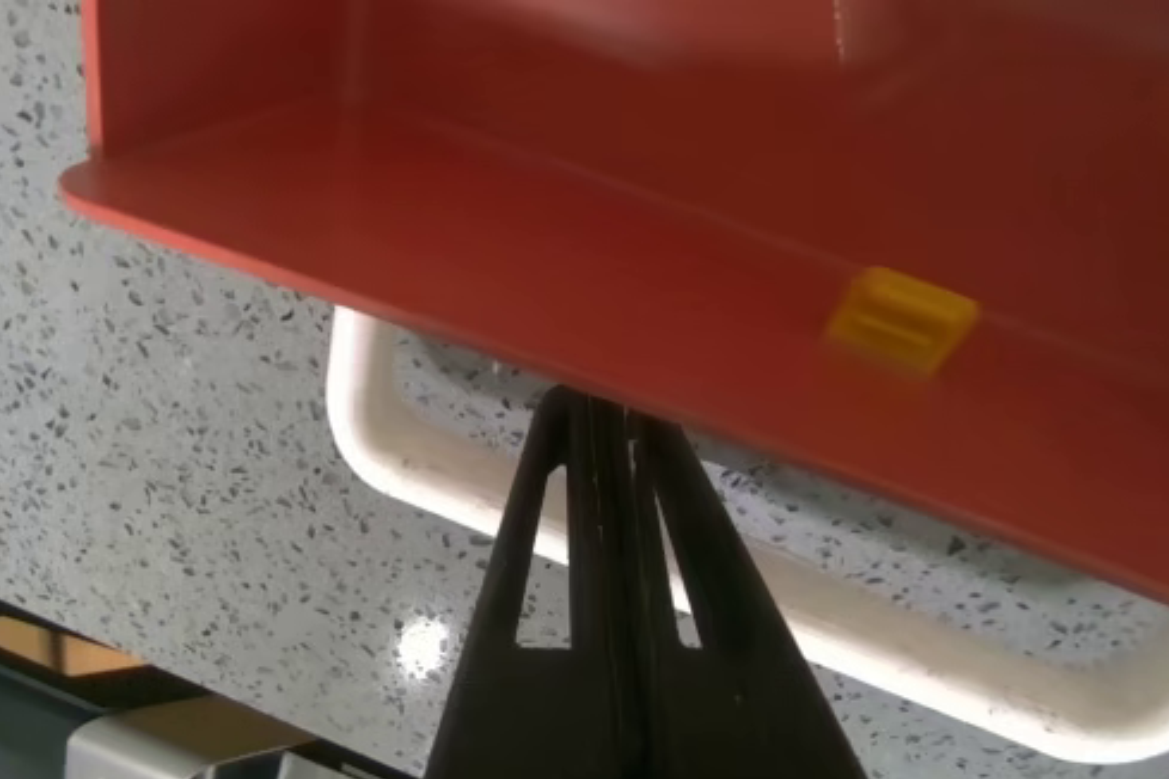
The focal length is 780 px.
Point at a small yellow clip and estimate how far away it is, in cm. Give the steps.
Position in the image: (888, 321)
Opposite edges: (888, 359), (918, 281)
Size in pixels = sqrt((918 - 888)^2 + (359 - 281)^2) = 84 px
Actual size: about 1.1 cm
Depth = focal length * actual size / size in pixels = 780 * 1.1 / 84 = 10.2 cm
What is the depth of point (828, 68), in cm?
11.8
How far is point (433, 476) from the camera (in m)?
0.135
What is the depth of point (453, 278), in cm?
8.7
